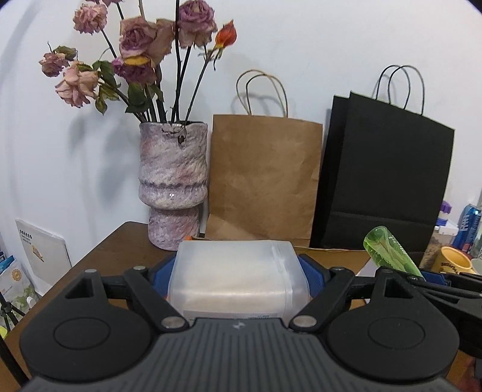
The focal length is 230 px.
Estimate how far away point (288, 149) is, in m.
0.381
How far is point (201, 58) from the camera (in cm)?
39.6
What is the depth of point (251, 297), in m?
0.095
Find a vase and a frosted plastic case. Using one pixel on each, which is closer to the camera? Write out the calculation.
Vase: pixel (173, 173), depth ≈ 35.5 cm
Frosted plastic case: pixel (220, 279), depth ≈ 10.2 cm
Comparison: 10.2 < 35.5
Answer: frosted plastic case
